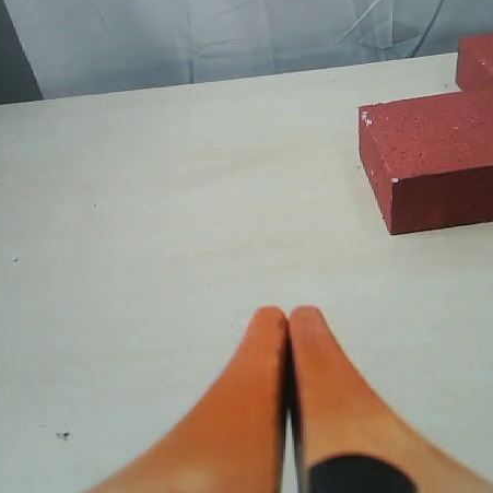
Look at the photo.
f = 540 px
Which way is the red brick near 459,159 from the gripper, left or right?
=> right
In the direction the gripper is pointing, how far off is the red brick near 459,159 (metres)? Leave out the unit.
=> 0.274
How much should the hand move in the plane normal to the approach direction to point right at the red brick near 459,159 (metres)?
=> right by 0.126, down by 0.032
